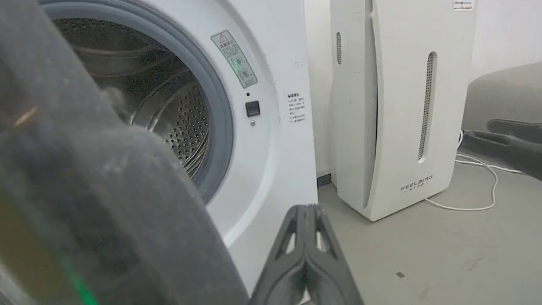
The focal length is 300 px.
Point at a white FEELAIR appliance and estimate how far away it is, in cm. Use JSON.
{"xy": [403, 24], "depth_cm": 70.7}
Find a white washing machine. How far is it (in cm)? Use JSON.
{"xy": [207, 38], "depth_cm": 39.7}
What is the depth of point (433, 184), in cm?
104.5
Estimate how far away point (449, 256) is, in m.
0.83
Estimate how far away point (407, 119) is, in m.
0.84
